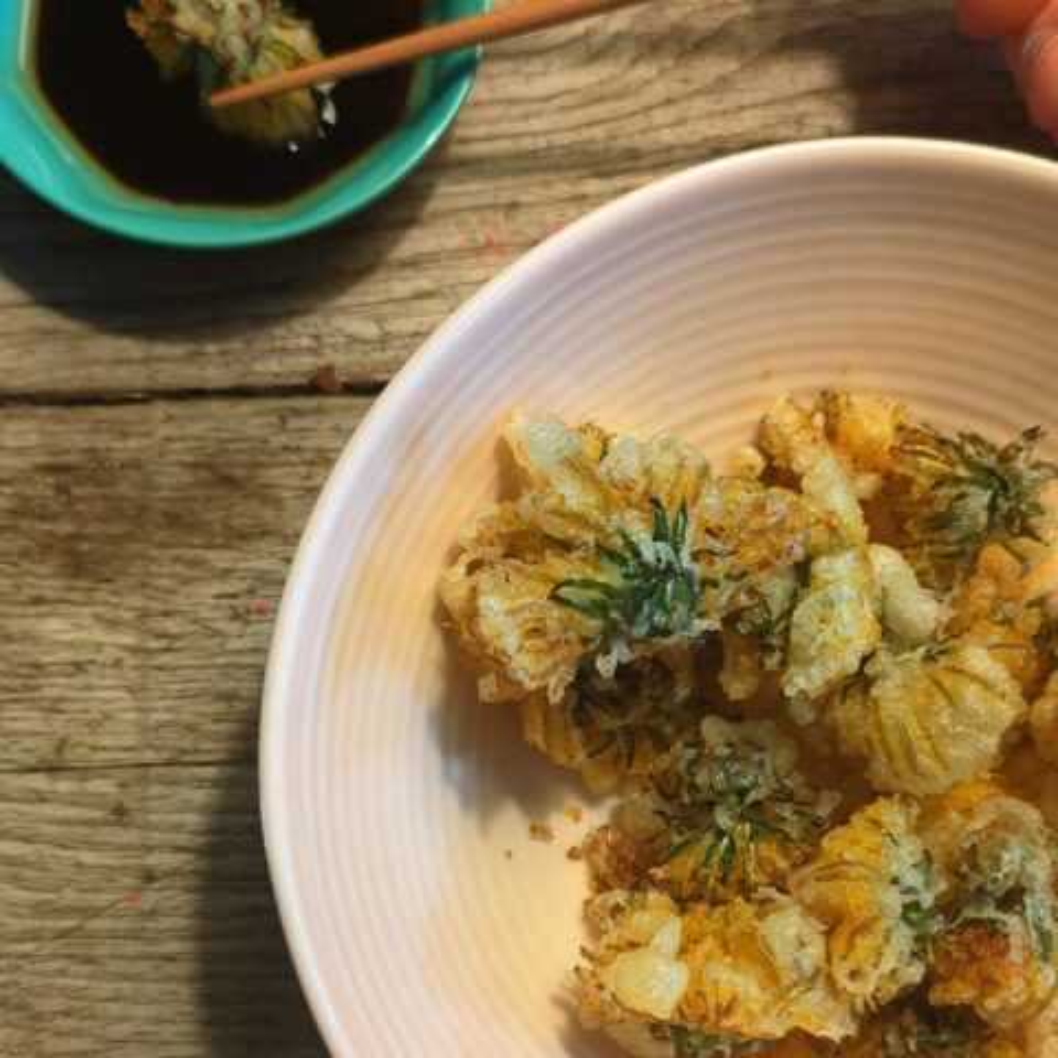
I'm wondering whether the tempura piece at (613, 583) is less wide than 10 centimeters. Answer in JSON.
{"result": true}

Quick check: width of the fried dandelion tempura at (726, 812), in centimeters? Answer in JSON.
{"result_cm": 2.7}

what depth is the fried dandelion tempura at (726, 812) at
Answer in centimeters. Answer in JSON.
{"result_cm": 30.9}

